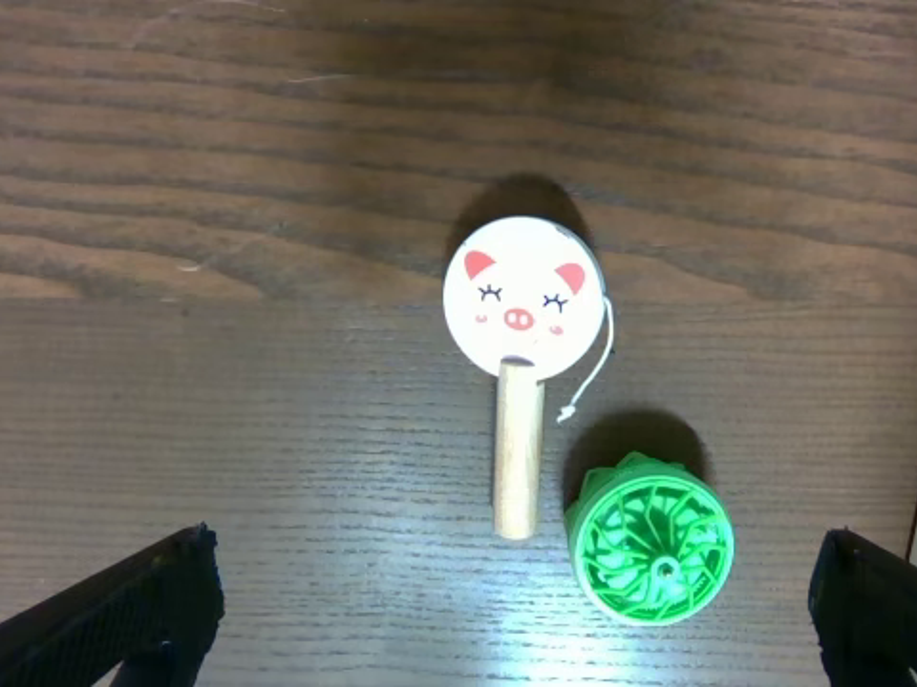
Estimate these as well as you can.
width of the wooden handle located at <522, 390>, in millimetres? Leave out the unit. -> 15
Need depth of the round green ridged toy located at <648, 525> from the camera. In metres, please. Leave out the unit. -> 0.191
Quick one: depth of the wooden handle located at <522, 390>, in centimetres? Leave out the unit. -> 19.1
